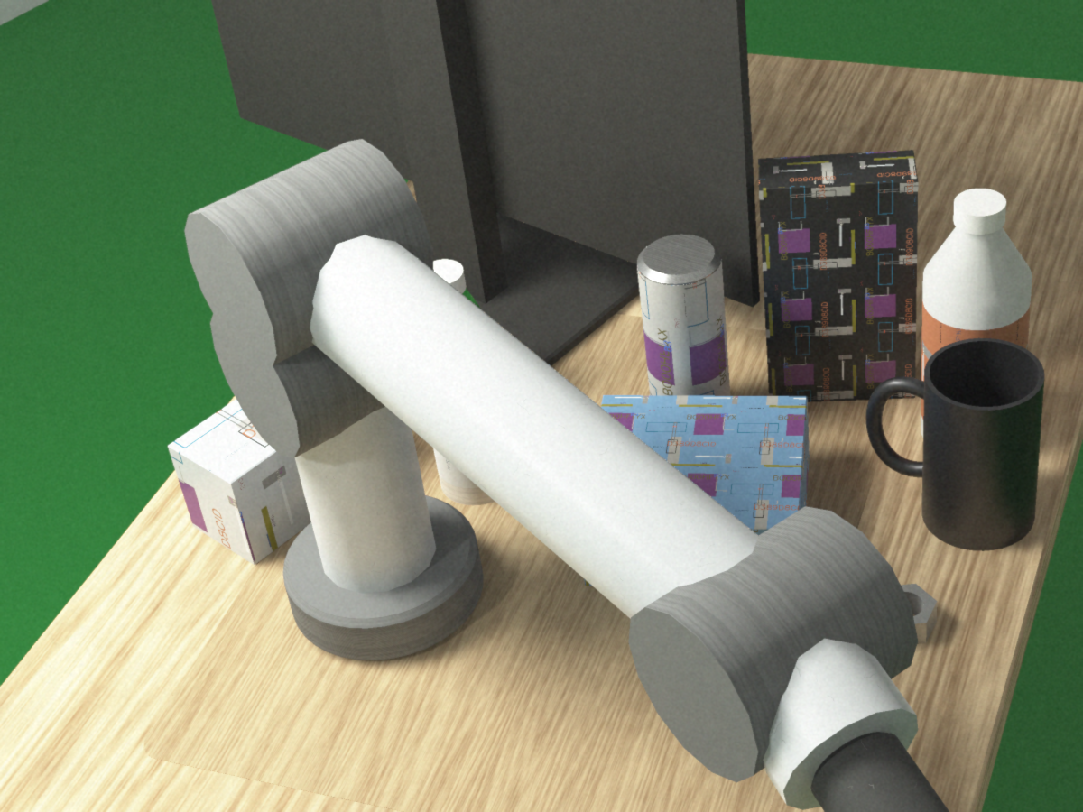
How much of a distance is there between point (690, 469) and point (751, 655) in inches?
12.68

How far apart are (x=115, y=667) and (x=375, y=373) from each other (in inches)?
12.28

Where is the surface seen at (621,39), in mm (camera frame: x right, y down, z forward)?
(50, -228, 1150)

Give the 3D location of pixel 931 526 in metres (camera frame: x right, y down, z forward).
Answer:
(0.238, 0.073, 1.126)

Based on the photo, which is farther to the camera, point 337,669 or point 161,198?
point 161,198

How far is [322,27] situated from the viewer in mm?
1347

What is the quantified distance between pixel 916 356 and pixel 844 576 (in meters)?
0.461

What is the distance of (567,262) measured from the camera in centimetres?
138.6

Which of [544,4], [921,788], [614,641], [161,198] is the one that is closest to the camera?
[921,788]

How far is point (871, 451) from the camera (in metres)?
1.194

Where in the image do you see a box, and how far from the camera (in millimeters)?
(839, 272), 1172 millimeters

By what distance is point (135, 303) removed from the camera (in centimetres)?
264.6

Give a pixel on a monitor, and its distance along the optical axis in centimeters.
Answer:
[526, 133], 126.1 centimeters

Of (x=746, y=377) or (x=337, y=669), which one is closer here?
(x=337, y=669)

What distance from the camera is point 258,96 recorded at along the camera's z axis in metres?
1.453

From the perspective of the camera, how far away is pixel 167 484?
1252 millimetres

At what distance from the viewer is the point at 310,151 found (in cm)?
292.9

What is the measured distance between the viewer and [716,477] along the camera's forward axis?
3.654ft

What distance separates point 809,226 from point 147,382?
1.513 metres
